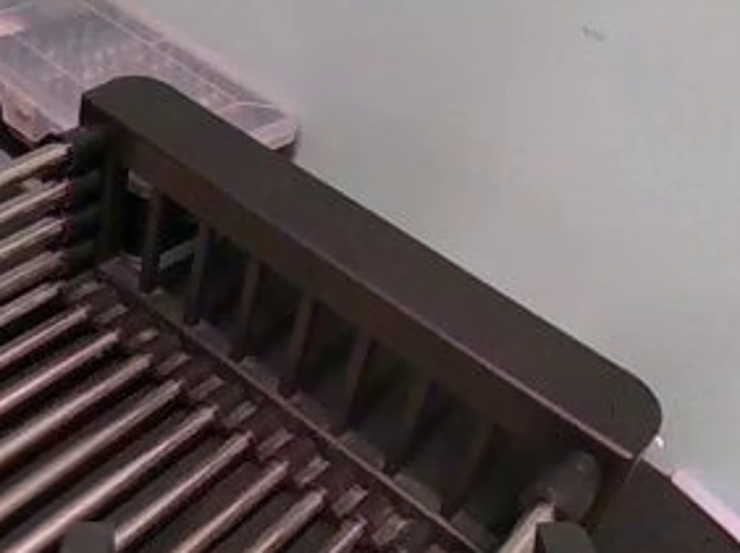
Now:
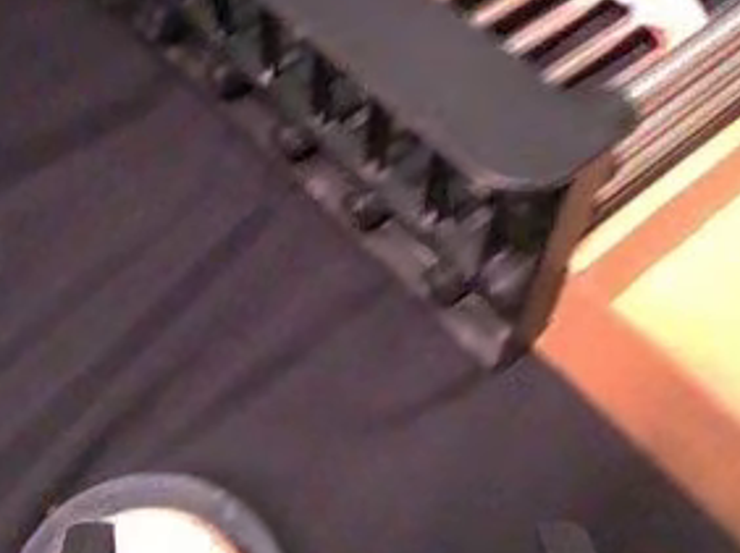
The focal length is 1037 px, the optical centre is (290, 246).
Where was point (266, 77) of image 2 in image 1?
out of view
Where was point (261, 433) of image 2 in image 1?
out of view
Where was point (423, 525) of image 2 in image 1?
out of view
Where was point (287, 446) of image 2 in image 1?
out of view
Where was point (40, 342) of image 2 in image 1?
out of view
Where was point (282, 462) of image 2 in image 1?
out of view
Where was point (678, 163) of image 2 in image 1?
out of view
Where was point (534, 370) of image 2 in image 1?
out of view
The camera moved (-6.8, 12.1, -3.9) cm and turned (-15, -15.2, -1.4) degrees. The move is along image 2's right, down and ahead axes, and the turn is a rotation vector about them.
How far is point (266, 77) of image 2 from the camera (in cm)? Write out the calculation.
In image 1: out of view, so can't triangulate
Estimated depth ~ 30.6 cm
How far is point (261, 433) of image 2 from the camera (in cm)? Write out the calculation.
In image 1: out of view, so can't triangulate
Estimated depth ~ 26.1 cm
